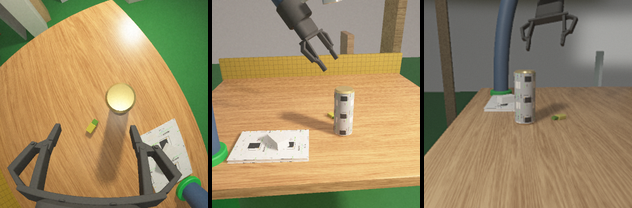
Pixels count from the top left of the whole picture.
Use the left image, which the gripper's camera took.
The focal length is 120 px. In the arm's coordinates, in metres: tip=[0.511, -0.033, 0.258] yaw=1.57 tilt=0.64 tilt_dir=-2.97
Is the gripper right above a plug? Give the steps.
Plug: at (92, 126)
Spot straight below the gripper: (108, 123)
Offset right in the image ≈ -0.041 m
Offset up in the image ≈ -0.008 m
Image right, in the arm's axes = (cos(yaw), sin(yaw)) = (cos(1.57), sin(1.57)) = (0.001, 1.000)
Image up, in the arm's axes = (-sin(yaw), cos(yaw)) = (-1.000, 0.001)
Move = offset right · image right + offset up · image up = -0.041 · (0.001, 1.000) + (-0.008) · (-1.000, 0.001) = (0.008, -0.041) m
New position = tip + move = (0.511, -0.033) + (0.008, -0.041) = (0.519, -0.074) m
Length of the move = √(0.008² + (-0.041)²) = 0.042 m
Lined up (within 0.02 m)? 0.042 ≥ 0.02, so no
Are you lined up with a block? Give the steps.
Block: at (170, 150)
Spot straight below the gripper: (108, 123)
Offset right in the image ≈ 0.165 m
Offset up in the image ≈ -0.074 m
Image right, in the arm's axes = (cos(yaw), sin(yaw)) = (cos(1.57), sin(1.57)) = (0.001, 1.000)
Image up, in the arm's axes = (-sin(yaw), cos(yaw)) = (-1.000, 0.001)
Move = offset right · image right + offset up · image up = 0.165 · (0.001, 1.000) + (-0.074) · (-1.000, 0.001) = (0.074, 0.165) m
New position = tip + move = (0.511, -0.033) + (0.074, 0.165) = (0.585, 0.132) m
Length of the move = √(0.074² + 0.165²) = 0.181 m
Lined up (within 0.02 m)? 0.181 ≥ 0.02, so no
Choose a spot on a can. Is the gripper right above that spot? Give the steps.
Can: at (120, 98)
Spot straight below the gripper: (108, 123)
Offset right in the image ≈ 0.032 m
Offset up in the image ≈ 0.046 m
Image right, in the arm's axes = (cos(yaw), sin(yaw)) = (cos(1.57), sin(1.57)) = (0.001, 1.000)
Image up, in the arm's axes = (-sin(yaw), cos(yaw)) = (-1.000, 0.001)
Move = offset right · image right + offset up · image up = 0.032 · (0.001, 1.000) + 0.046 · (-1.000, 0.001) = (-0.046, 0.032) m
New position = tip + move = (0.511, -0.033) + (-0.046, 0.032) = (0.465, -0.001) m
Length of the move = √((-0.046)² + 0.032²) = 0.056 m
Lined up (within 0.02 m)? 0.056 ≥ 0.02, so no
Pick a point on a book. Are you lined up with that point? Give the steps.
Book: at (180, 159)
Spot straight below the gripper: (108, 123)
Offset right in the image ≈ 0.212 m
Offset up in the image ≈ -0.109 m
Image right, in the arm's axes = (cos(yaw), sin(yaw)) = (cos(1.57), sin(1.57)) = (0.001, 1.000)
Image up, in the arm's axes = (-sin(yaw), cos(yaw)) = (-1.000, 0.001)
Move = offset right · image right + offset up · image up = 0.212 · (0.001, 1.000) + (-0.109) · (-1.000, 0.001) = (0.109, 0.212) m
New position = tip + move = (0.511, -0.033) + (0.109, 0.212) = (0.620, 0.179) m
Length of the move = √(0.109² + 0.212²) = 0.238 m
Lined up (within 0.02 m)? 0.238 ≥ 0.02, so no
